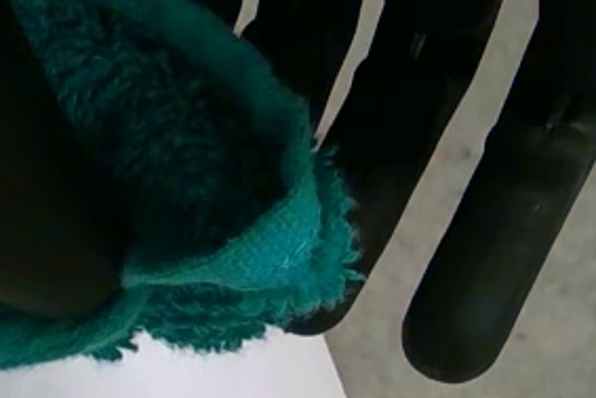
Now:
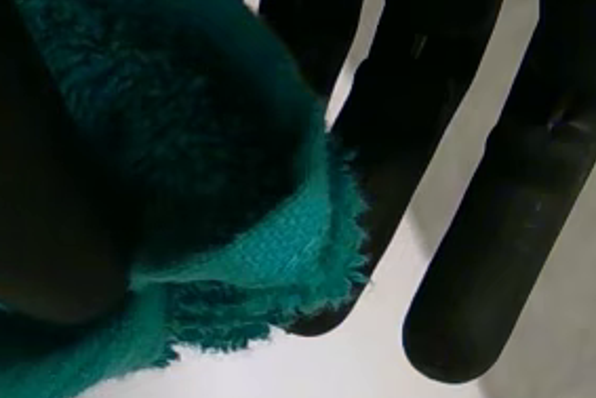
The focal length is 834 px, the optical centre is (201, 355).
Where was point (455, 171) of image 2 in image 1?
[385, 328]
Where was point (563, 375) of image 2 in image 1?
out of view
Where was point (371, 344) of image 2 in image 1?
out of view
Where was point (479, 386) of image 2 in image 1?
out of view
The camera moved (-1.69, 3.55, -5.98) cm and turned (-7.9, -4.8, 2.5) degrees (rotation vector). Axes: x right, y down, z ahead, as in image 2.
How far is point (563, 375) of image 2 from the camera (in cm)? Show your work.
Match in image 1: out of view, so can't triangulate
Estimated depth ≈ 66.3 cm
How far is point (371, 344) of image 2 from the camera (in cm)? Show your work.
Match in image 1: out of view, so can't triangulate
Estimated depth ≈ 55.6 cm
